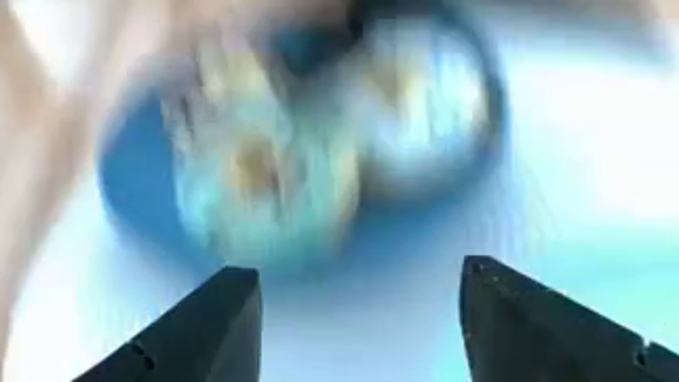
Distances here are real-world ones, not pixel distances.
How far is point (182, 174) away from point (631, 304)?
194 millimetres

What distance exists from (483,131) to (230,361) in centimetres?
24.5

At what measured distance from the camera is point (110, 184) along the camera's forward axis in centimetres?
32.3

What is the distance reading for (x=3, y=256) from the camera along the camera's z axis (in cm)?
33.8

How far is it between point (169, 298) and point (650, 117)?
239mm

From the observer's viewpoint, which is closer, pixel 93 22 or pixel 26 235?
pixel 26 235

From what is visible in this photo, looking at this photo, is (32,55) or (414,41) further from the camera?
(32,55)

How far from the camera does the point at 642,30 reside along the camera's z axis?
380mm

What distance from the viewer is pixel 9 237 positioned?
347 millimetres

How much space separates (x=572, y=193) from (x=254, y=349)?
9.59 inches

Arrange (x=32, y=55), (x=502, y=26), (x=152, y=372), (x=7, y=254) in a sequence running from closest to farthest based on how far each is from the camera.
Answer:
1. (x=152, y=372)
2. (x=7, y=254)
3. (x=502, y=26)
4. (x=32, y=55)

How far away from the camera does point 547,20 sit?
40.3 cm

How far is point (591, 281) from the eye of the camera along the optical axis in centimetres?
26.7

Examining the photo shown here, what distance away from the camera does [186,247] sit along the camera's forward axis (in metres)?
0.301

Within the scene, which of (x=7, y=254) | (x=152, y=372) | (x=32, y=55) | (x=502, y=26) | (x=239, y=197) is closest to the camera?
(x=152, y=372)

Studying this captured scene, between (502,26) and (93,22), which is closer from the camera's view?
(502,26)

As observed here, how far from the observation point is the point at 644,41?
0.374 meters

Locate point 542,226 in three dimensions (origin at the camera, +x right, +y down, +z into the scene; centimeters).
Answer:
(8.5, 1.5, 29.5)

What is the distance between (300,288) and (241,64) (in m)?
0.122

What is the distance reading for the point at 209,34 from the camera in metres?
0.460

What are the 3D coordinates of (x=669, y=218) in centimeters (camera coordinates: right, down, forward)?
(13.4, 1.1, 28.7)

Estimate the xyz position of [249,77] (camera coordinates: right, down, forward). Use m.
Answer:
(-0.045, -0.056, 0.333)

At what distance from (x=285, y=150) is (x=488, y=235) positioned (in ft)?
0.307
